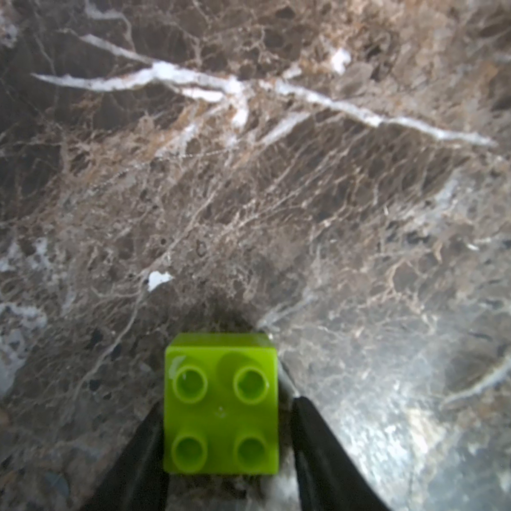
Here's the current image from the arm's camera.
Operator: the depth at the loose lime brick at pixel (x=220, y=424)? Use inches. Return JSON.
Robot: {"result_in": 3.0}
